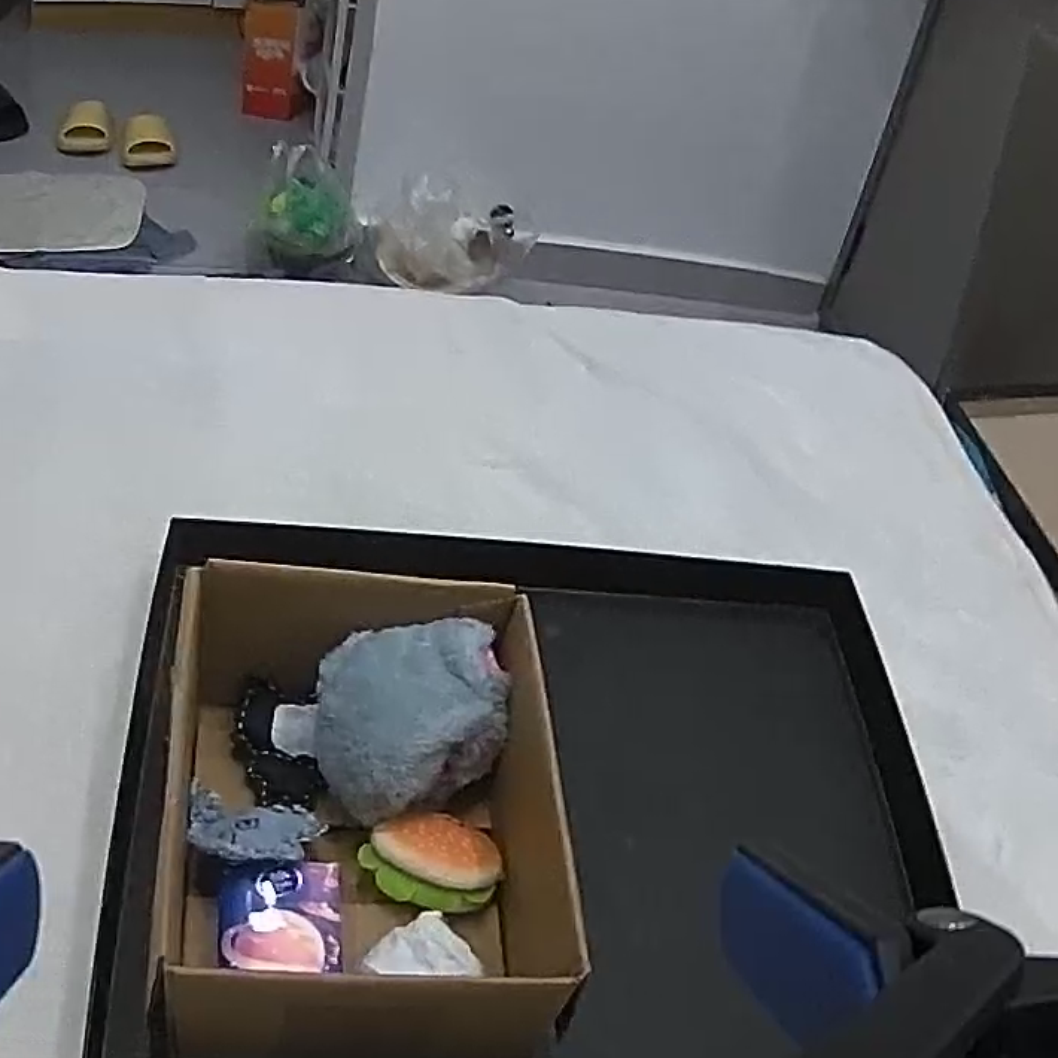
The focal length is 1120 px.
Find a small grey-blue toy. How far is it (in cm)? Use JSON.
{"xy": [415, 702], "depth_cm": 42.8}
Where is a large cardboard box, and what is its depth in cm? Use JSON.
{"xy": [249, 622], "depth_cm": 46.5}
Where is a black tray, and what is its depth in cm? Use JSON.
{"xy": [721, 702], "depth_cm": 54.5}
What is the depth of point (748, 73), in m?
1.484
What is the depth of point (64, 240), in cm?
157.2
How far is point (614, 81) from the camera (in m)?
1.493
